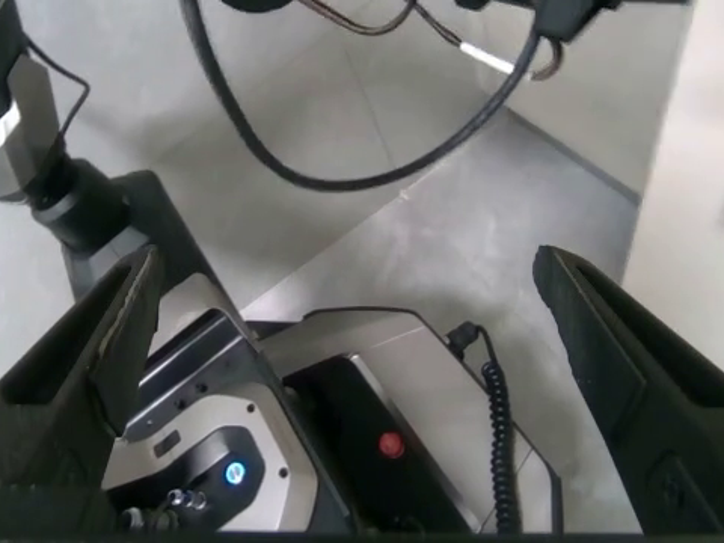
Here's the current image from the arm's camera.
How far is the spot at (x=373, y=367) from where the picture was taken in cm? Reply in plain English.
Looks like 65.9cm.
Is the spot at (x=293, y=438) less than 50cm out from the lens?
yes
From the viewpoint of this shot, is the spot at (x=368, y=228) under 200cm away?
yes
